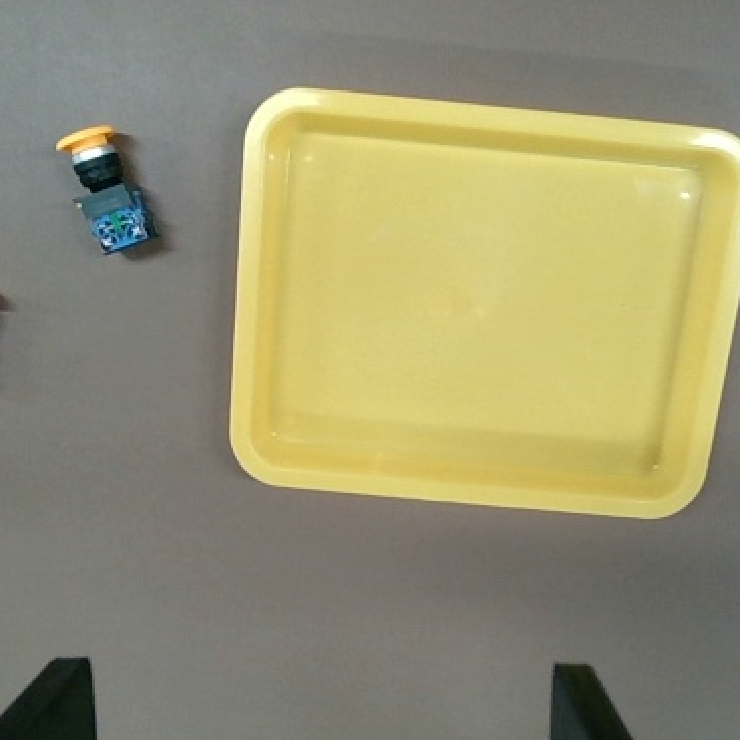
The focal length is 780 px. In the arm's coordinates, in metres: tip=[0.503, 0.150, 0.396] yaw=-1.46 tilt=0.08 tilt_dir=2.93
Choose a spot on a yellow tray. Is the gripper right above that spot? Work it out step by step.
Yellow tray: at (487, 304)
Going straight down, the gripper lands at: (376, 375)
Error right in the picture ≈ 0.078 m
Error up in the picture ≈ 0.050 m
Picture right, in the arm's axes = (cos(yaw), sin(yaw)) = (cos(-1.46), sin(-1.46)) = (0.111, -0.994)
Picture up, in the arm's axes = (-sin(yaw), cos(yaw)) = (0.994, 0.111)
Move = error right × picture right + error up × picture up = 0.078 × (0.111, -0.994) + 0.050 × (0.994, 0.111) = (0.058, -0.072) m
New position = tip + move = (0.503, 0.150) + (0.058, -0.072) = (0.561, 0.078) m
Distance to move = √(0.058² + (-0.072)²) = 0.092 m
Lined up (within 0.02 m)? 0.092 ≥ 0.02, so no
